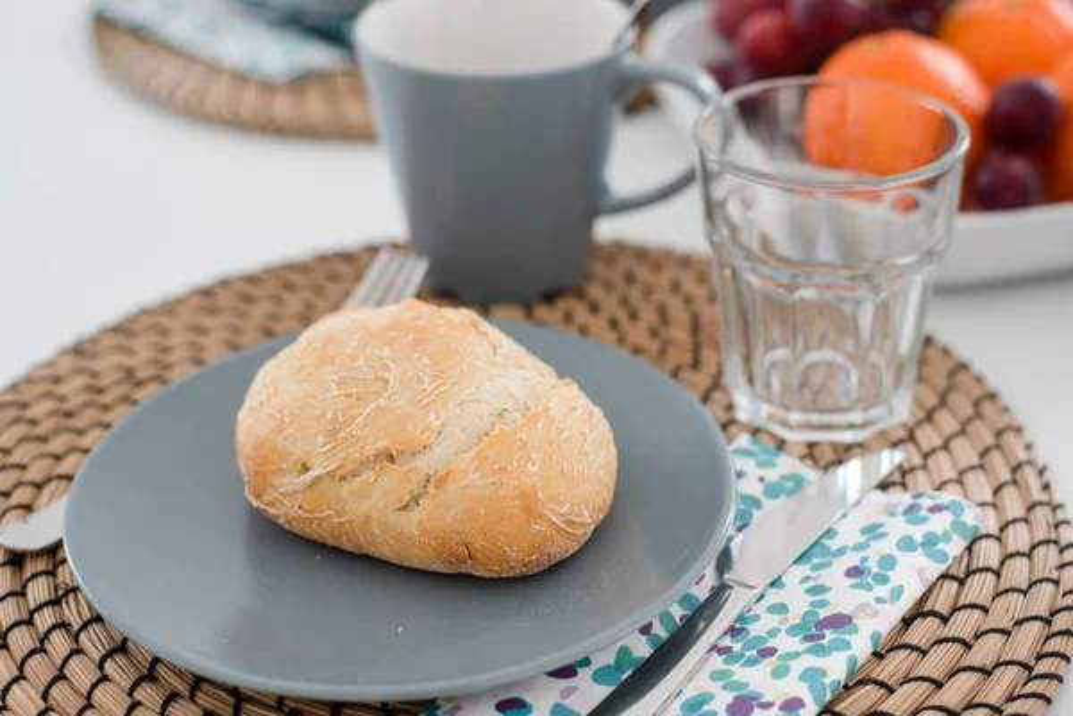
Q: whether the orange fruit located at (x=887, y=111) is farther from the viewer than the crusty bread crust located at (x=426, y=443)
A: Yes
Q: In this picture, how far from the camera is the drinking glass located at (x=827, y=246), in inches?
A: 25.6 inches
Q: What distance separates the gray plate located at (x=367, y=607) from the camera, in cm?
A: 53.8 centimetres
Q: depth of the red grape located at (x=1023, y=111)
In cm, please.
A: 71.0 centimetres
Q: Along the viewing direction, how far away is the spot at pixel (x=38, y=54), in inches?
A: 38.3 inches
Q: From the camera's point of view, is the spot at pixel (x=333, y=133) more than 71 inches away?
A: No
